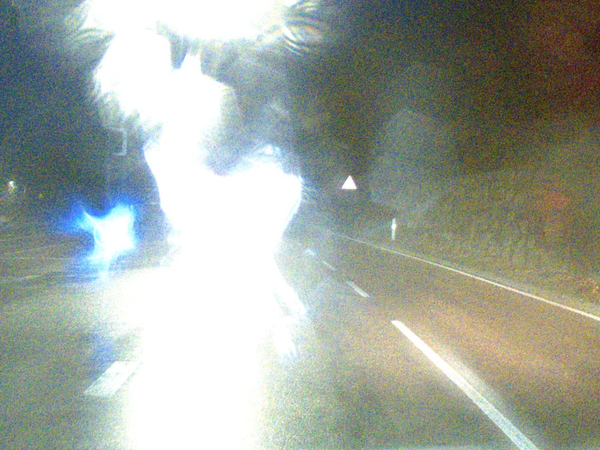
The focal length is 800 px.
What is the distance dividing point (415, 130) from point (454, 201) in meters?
18.2

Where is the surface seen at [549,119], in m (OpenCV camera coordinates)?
(8.58, -3.47, 27.41)

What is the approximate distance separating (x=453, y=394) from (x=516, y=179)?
46.8ft

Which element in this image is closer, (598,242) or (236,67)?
(598,242)

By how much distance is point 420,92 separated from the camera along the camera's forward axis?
132 ft

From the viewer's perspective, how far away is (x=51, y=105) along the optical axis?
19582 mm

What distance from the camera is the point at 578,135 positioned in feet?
85.0

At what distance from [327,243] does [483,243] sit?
2484cm

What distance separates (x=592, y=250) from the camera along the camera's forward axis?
15.3 metres

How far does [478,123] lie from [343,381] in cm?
3000

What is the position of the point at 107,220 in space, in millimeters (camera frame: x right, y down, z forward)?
(-4822, -105, 20217)

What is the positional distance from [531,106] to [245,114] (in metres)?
10.9

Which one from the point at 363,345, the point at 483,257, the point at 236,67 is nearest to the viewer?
the point at 363,345

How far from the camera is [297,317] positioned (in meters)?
11.3

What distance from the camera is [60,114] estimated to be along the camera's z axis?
65.0 feet

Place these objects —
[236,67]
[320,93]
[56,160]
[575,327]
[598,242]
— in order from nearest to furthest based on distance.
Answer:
[575,327], [598,242], [56,160], [236,67], [320,93]

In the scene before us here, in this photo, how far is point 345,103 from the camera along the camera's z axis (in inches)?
1824

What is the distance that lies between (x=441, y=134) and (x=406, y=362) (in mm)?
34865

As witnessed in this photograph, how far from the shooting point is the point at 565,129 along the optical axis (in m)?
27.3

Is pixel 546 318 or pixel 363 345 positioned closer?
pixel 363 345

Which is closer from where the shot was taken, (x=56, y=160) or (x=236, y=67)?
(x=56, y=160)

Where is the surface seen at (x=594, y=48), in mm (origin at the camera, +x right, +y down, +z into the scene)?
(9898, -5670, 26696)

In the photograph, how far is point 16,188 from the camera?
64.4 ft
